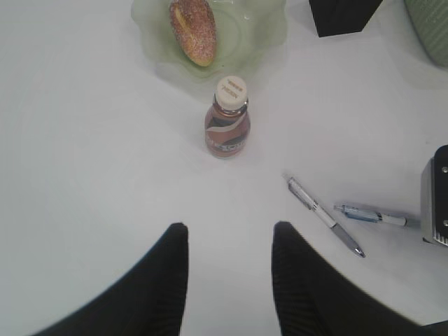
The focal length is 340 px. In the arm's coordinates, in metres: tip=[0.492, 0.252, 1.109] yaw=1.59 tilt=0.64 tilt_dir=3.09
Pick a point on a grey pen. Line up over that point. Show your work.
Grey pen: pixel (295, 187)
Going straight down, the gripper lands at: (213, 250)
Offset right in the image: about 0.110 m
Offset up in the image: about 0.085 m
Image right, in the arm's axes = (cos(yaw), sin(yaw)) = (cos(1.59), sin(1.59)) = (-0.019, 1.000)
Image up, in the arm's axes = (-sin(yaw), cos(yaw)) = (-1.000, -0.019)
Move = offset right * image right + offset up * image up = 0.110 * (-0.019, 1.000) + 0.085 * (-1.000, -0.019) = (-0.087, 0.108) m
New position = tip + move = (0.492, 0.252) + (-0.087, 0.108) = (0.405, 0.360) m
Length of the move = sqrt((-0.087)^2 + 0.108^2) = 0.139 m
Lined up to begin with (within 0.02 m)? 0.139 >= 0.02, so no
